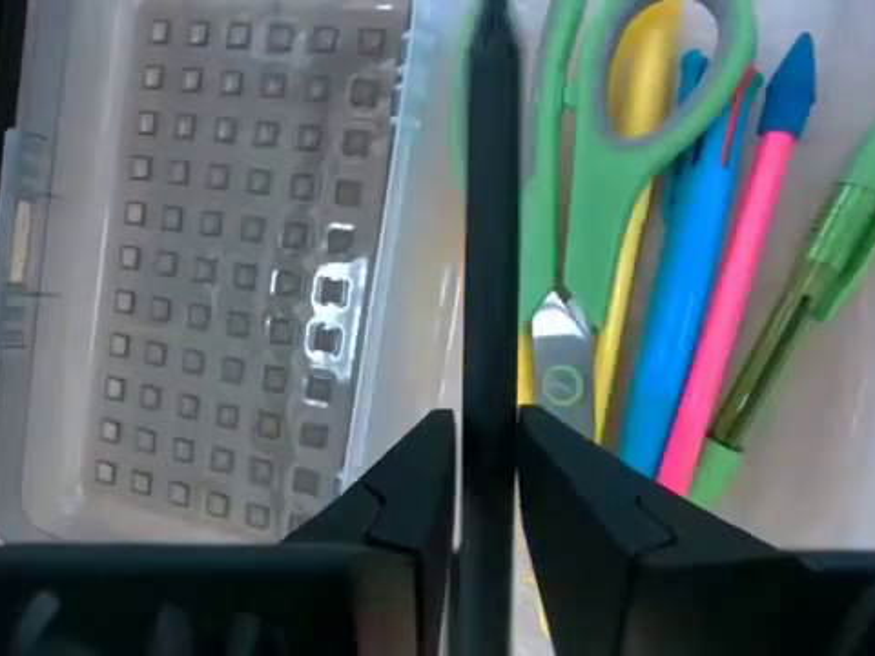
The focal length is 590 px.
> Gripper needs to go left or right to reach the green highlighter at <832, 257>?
Right.
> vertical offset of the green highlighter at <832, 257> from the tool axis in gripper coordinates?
Up 1.0in.
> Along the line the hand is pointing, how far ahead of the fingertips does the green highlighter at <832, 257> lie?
1.6in.
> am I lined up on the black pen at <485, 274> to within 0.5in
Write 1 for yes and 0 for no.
0
